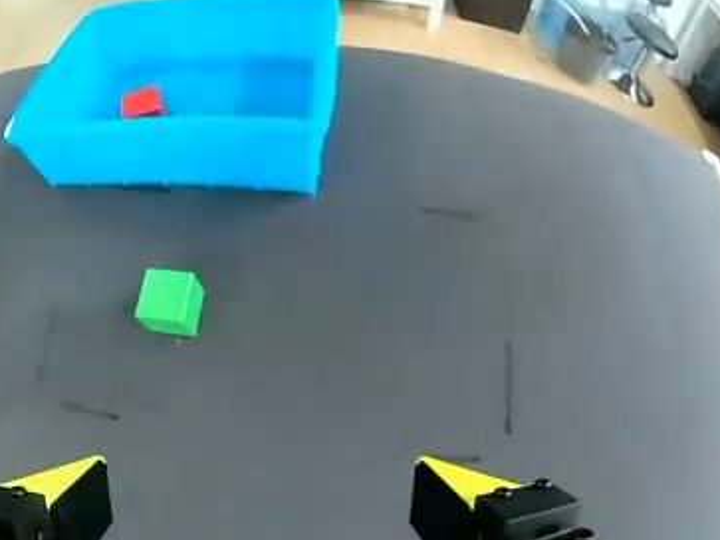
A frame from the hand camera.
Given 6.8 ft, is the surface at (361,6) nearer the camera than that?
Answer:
yes
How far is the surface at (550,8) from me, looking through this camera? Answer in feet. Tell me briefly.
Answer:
About 4.9 ft from the camera.
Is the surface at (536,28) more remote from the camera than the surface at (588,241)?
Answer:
yes
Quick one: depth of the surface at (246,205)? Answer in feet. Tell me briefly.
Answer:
Roughly 0.9 ft.
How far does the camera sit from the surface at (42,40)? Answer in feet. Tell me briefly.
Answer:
4.6 ft.
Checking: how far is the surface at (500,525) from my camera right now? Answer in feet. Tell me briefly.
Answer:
Roughly 0.2 ft from the viewpoint.
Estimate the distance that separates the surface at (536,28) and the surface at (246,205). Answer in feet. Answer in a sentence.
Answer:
The distance is about 6.6 ft.
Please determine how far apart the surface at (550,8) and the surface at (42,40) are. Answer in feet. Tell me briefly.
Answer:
Roughly 7.8 ft in a straight line.
